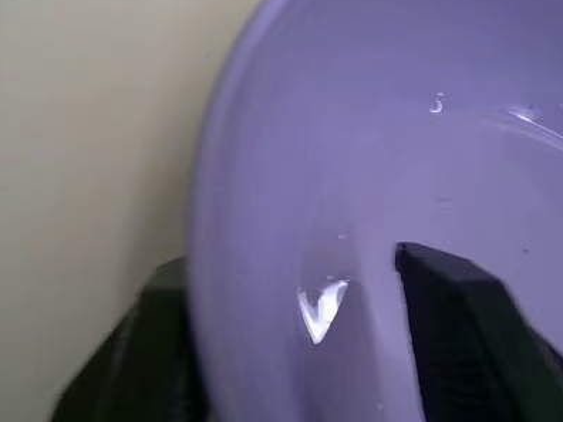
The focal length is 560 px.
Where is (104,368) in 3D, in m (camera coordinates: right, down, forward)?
(-0.020, 0.018, 0.064)

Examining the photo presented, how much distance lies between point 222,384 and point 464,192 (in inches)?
3.10

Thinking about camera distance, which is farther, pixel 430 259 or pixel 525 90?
pixel 525 90

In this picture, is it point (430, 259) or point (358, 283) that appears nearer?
point (430, 259)

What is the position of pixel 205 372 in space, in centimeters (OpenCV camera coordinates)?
(-0.9, 2.0, 6.8)

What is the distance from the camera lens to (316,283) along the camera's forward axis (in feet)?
0.355

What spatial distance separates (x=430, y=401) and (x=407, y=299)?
1.6 cm

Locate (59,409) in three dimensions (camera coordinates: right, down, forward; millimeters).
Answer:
(-25, 23, 64)

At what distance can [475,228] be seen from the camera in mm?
124

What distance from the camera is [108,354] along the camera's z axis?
64 mm

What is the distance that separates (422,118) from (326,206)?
0.102ft

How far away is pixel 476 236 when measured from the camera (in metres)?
0.124

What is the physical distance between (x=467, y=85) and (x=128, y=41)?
3.00 inches

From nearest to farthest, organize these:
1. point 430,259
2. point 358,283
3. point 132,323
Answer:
point 132,323 < point 430,259 < point 358,283

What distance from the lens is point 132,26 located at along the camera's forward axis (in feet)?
0.421

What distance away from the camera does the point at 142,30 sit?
12.8 centimetres

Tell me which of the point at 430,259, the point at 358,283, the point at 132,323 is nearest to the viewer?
the point at 132,323

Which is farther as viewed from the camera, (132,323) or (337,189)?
(337,189)

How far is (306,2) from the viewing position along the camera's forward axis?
0.078 meters

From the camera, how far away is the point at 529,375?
62 mm

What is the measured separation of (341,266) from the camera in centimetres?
11.1

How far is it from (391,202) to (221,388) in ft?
0.211

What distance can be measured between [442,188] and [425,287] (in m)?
0.044
